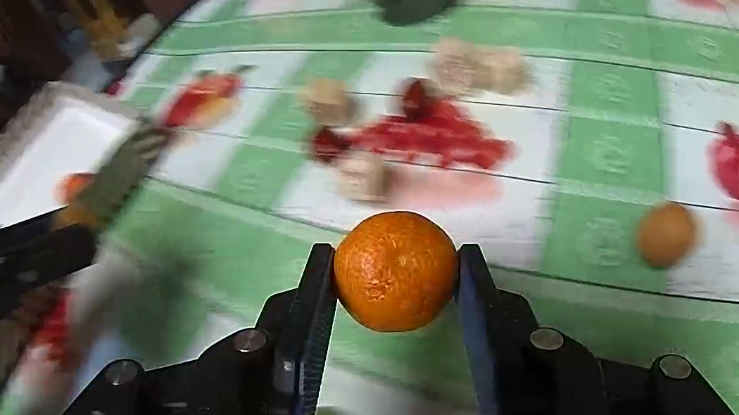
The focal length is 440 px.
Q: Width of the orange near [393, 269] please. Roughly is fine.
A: 0.03 m.
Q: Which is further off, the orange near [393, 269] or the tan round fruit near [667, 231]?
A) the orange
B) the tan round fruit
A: B
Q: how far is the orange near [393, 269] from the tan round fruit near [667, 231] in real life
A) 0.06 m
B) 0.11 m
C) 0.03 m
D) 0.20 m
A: B
